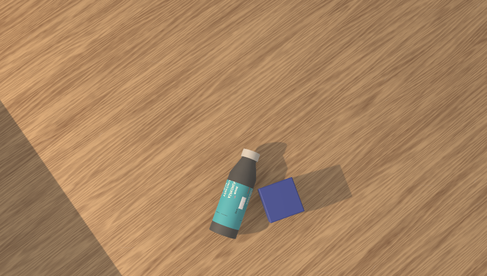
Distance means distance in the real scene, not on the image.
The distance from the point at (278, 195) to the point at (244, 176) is 63 mm.
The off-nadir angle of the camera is 10 degrees.
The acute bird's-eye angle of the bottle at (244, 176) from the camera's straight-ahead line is 19 degrees.
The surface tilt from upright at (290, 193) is 90 degrees.
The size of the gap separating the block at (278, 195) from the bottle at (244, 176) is 7 mm.
